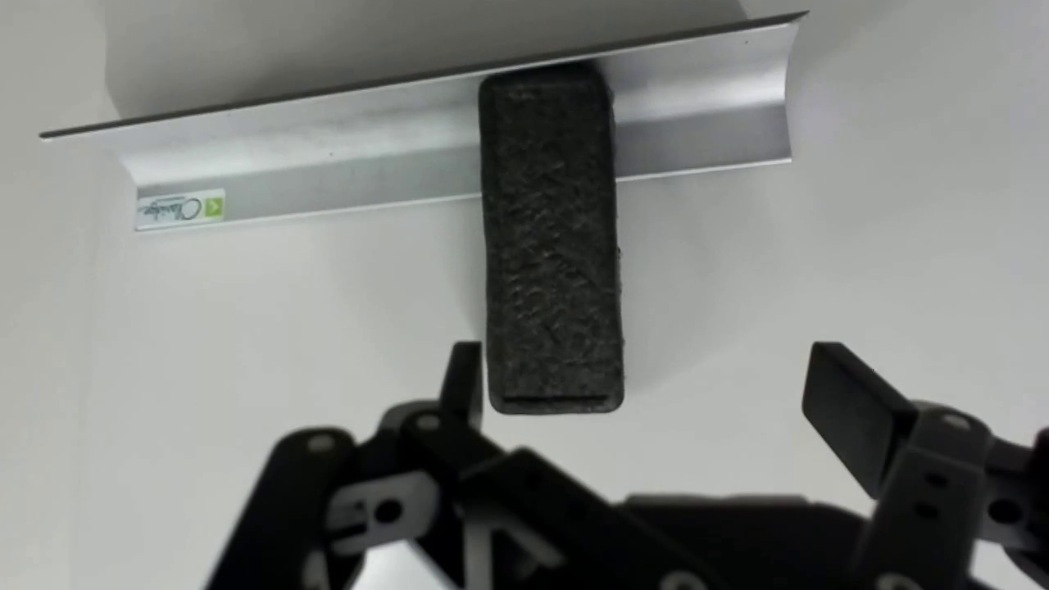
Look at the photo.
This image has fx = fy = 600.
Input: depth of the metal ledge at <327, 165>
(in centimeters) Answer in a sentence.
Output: Seen from the camera, the metal ledge at <327, 165> lies at a depth of 28.5cm.
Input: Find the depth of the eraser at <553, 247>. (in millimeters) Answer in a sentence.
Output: Seen from the camera, the eraser at <553, 247> lies at a depth of 219mm.
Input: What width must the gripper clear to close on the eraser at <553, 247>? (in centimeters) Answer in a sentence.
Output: The eraser at <553, 247> measures 4.8cm across.
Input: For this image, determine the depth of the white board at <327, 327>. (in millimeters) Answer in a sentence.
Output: Seen from the camera, the white board at <327, 327> lies at a depth of 283mm.
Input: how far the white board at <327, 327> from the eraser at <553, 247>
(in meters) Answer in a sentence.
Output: The real-world distance between the white board at <327, 327> and the eraser at <553, 247> is approximately 0.126m.
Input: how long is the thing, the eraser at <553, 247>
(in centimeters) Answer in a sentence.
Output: At full length, the eraser at <553, 247> measures close to 12.7cm.
